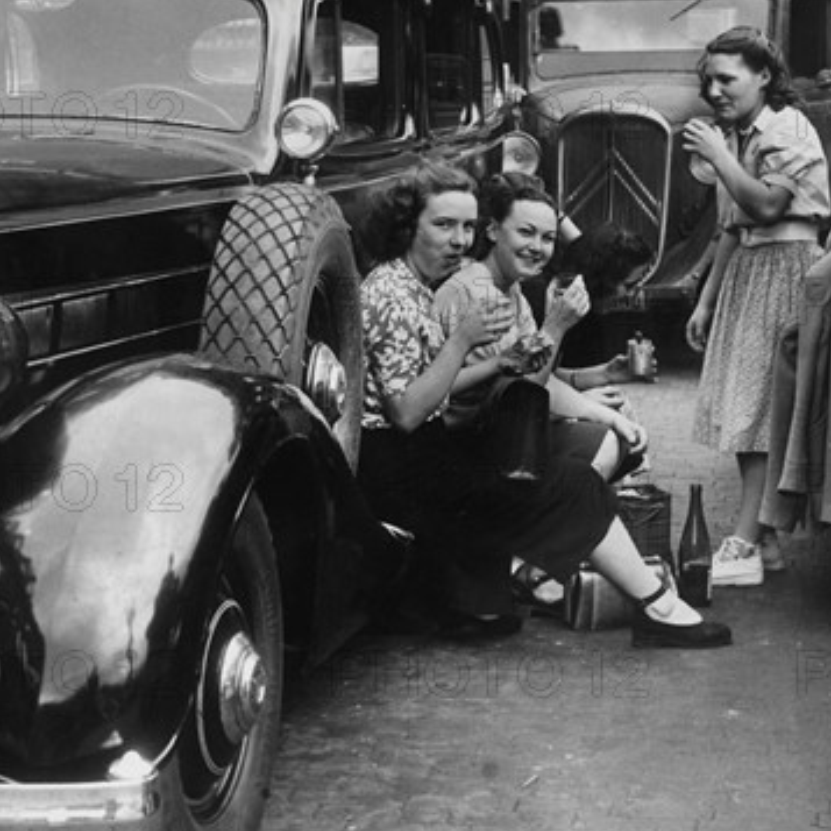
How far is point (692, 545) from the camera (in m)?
5.43
